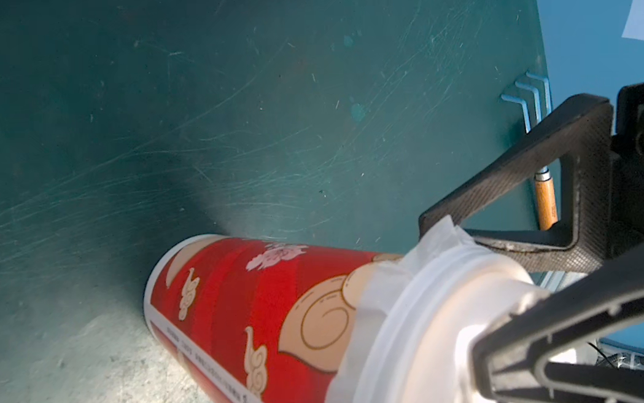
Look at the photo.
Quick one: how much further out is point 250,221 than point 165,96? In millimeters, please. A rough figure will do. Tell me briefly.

Point 250,221 sits 35 mm further back.

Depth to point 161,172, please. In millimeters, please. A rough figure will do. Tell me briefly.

The camera is 221 mm from point 161,172.

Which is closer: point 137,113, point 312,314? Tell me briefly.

Pretty sure it's point 312,314.

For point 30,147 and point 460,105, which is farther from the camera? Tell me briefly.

That's point 460,105.

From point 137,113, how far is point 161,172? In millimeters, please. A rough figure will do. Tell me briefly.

About 28 mm apart.

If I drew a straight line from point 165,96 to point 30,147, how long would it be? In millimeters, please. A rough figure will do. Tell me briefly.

I get 56 mm.

